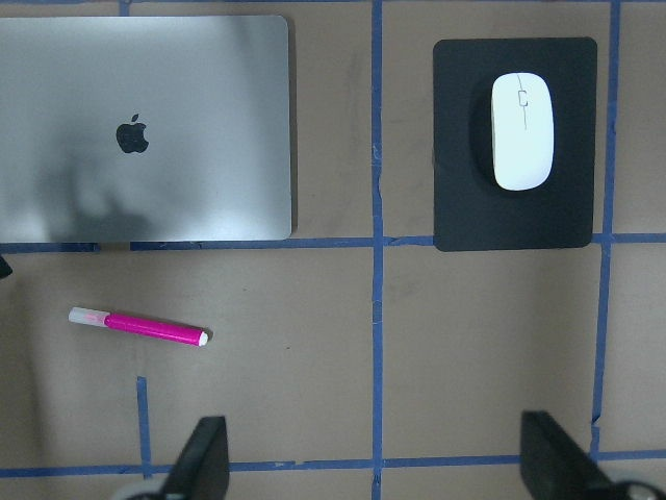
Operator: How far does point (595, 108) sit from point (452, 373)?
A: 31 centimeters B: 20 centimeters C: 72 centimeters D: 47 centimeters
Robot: A
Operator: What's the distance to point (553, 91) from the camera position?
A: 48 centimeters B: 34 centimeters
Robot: A
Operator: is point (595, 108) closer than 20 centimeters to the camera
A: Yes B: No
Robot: B
